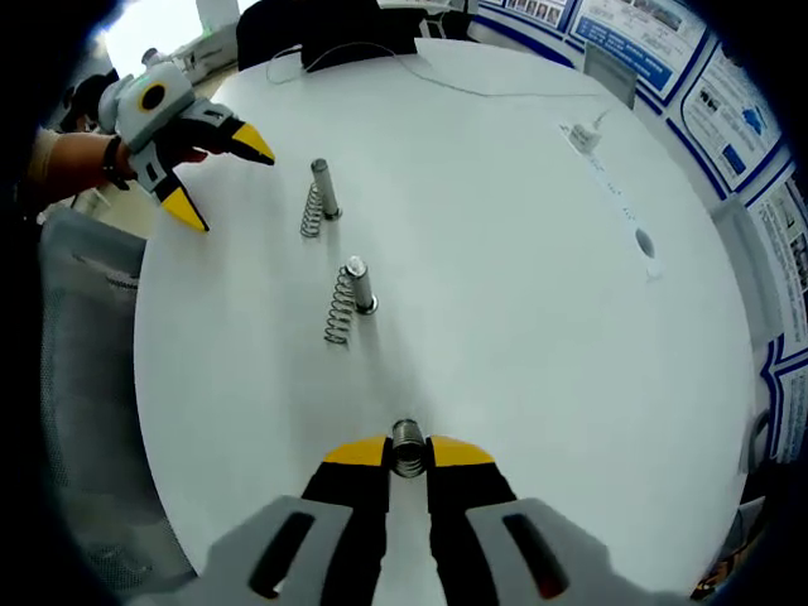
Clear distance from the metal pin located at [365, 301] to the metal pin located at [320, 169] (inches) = 2.9
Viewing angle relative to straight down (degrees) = 19
